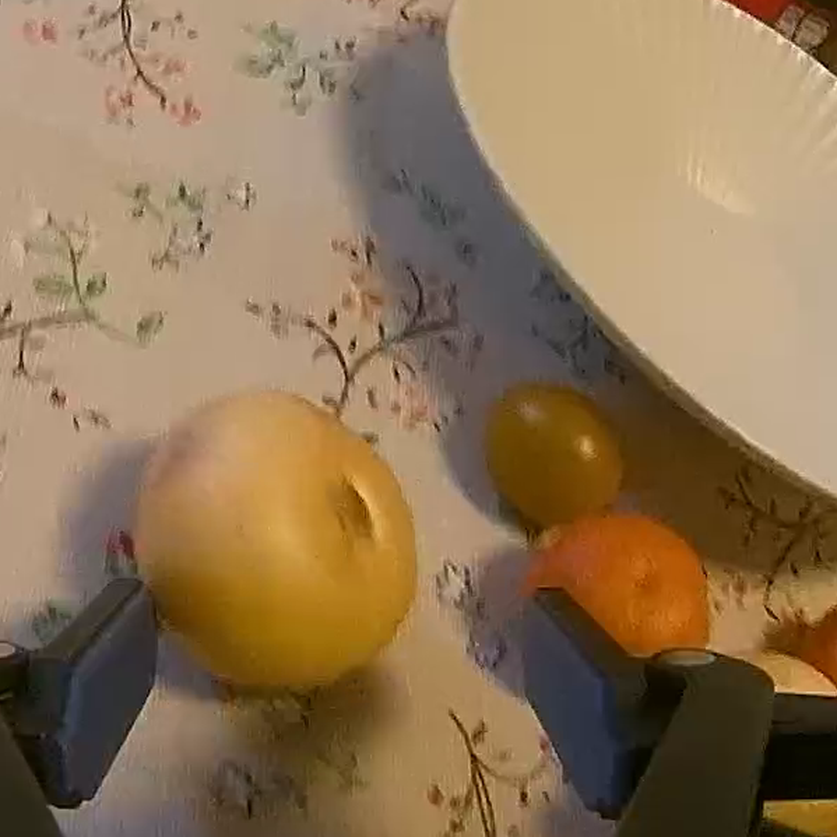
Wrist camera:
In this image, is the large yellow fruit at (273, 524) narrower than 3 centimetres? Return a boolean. false
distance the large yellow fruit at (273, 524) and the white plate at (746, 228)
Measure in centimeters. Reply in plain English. It comes to 22.9 centimetres.
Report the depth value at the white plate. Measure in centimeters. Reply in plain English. 31.7 centimetres.
